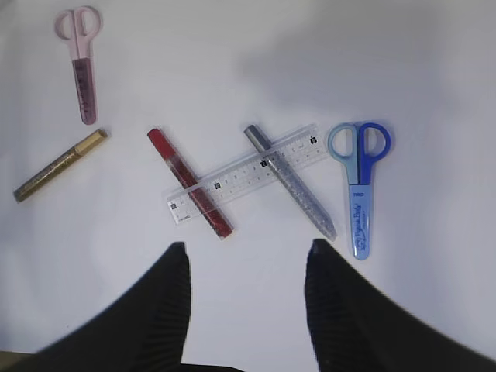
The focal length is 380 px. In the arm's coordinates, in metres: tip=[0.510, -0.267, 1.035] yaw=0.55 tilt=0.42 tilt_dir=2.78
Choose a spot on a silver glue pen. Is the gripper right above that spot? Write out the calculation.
Silver glue pen: at (291, 182)
Spot straight below the gripper: (308, 172)
Error right in the picture ≈ -0.016 m
Error up in the picture ≈ -0.008 m
Picture right, in the arm's axes = (cos(yaw), sin(yaw)) = (cos(0.55), sin(0.55)) = (0.853, 0.523)
Picture up, in the arm's axes = (-sin(yaw), cos(yaw)) = (-0.523, 0.853)
Move = error right × picture right + error up × picture up = -0.016 × (0.853, 0.523) + (-0.008) × (-0.523, 0.853) = (-0.009, -0.015) m
Target = tip + move = (0.510, -0.267) + (-0.009, -0.015) = (0.501, -0.282) m
Length of the move = √((-0.009)² + (-0.015)²) = 0.017 m
Lined up (within 0.02 m)? 0.017 < 0.02, so yes
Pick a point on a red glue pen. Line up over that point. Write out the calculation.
Red glue pen: at (190, 182)
Spot straight below the gripper: (308, 172)
Error right in the picture ≈ -0.114 m
Error up in the picture ≈ -0.011 m
Picture right, in the arm's axes = (cos(yaw), sin(yaw)) = (cos(0.55), sin(0.55)) = (0.853, 0.523)
Picture up, in the arm's axes = (-sin(yaw), cos(yaw)) = (-0.523, 0.853)
Move = error right × picture right + error up × picture up = -0.114 × (0.853, 0.523) + (-0.011) × (-0.523, 0.853) = (-0.091, -0.069) m
Target = tip + move = (0.510, -0.267) + (-0.091, -0.069) = (0.419, -0.336) m
Length of the move = √((-0.091)² + (-0.069)²) = 0.114 m
Lined up before moving (within 0.02 m)? 0.114 ≥ 0.02, so no
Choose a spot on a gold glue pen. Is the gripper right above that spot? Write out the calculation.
Gold glue pen: at (58, 164)
Spot straight below the gripper: (308, 172)
Error right in the picture ≈ -0.266 m
Error up in the picture ≈ 0.004 m
Picture right, in the arm's axes = (cos(yaw), sin(yaw)) = (cos(0.55), sin(0.55)) = (0.853, 0.523)
Picture up, in the arm's axes = (-sin(yaw), cos(yaw)) = (-0.523, 0.853)
Move = error right × picture right + error up × picture up = -0.266 × (0.853, 0.523) + 0.004 × (-0.523, 0.853) = (-0.229, -0.136) m
Target = tip + move = (0.510, -0.267) + (-0.229, -0.136) = (0.281, -0.403) m
Length of the move = √((-0.229)² + (-0.136)²) = 0.266 m
Lined up (within 0.02 m)? 0.266 ≥ 0.02, so no
